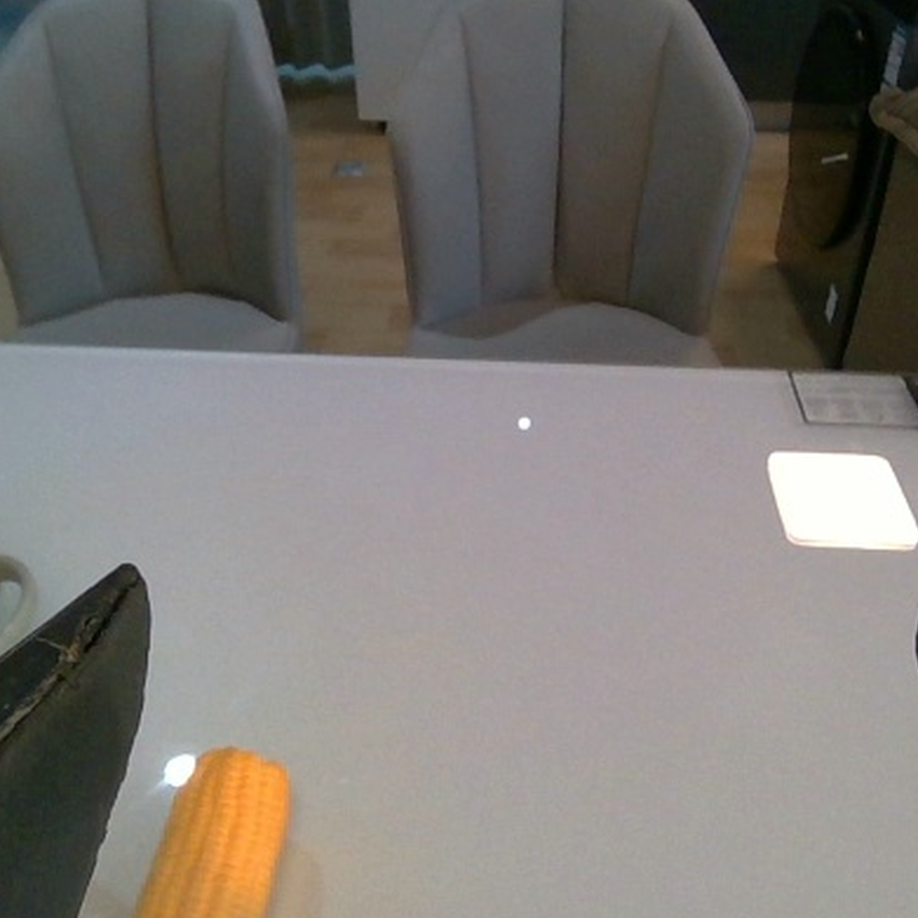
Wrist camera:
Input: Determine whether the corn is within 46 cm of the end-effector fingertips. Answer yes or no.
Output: Yes.
